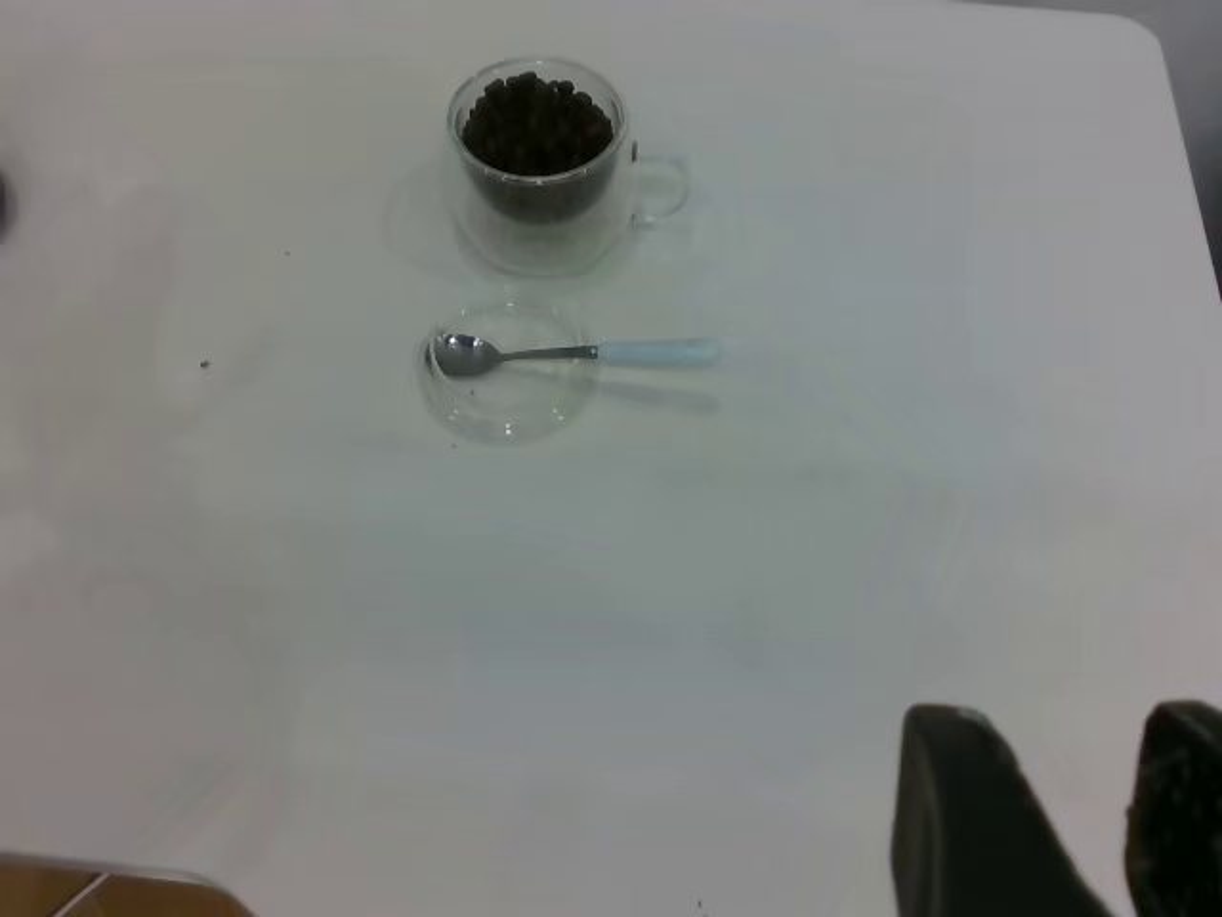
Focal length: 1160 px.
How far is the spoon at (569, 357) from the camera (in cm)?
57.4
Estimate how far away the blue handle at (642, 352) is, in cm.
58.0
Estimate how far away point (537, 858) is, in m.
0.453
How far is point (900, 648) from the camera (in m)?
0.500
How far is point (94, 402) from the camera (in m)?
0.558
